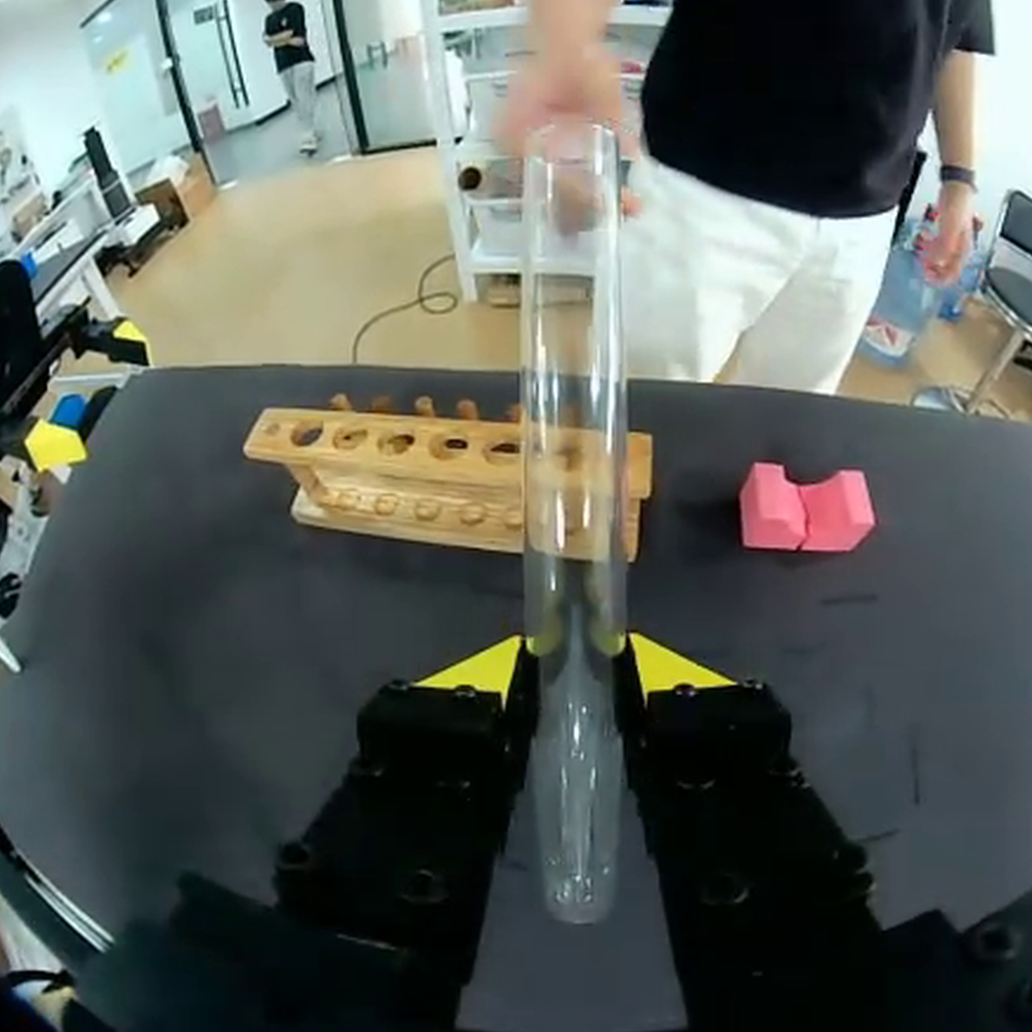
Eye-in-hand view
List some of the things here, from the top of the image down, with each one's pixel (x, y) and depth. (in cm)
- blue plastic water bottle: [908, 301]; 128.4 cm
- wooden test tube rack: [386, 475]; 31.0 cm
- pink block: [773, 511]; 28.7 cm
- pink block: [839, 511]; 29.0 cm

